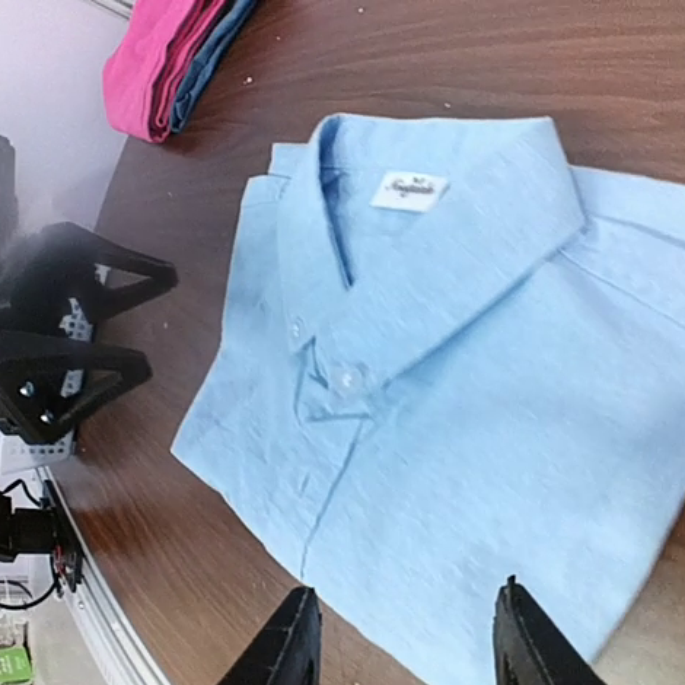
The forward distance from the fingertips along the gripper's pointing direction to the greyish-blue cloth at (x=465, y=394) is 9.2 centimetres.
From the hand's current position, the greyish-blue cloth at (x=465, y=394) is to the right.
